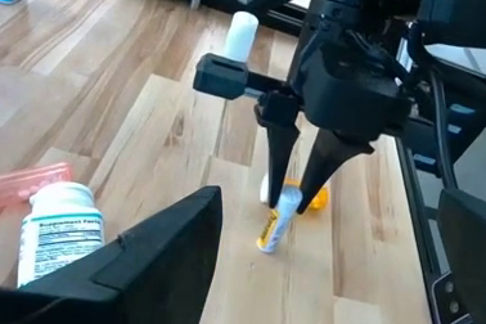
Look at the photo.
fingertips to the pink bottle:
302 millimeters
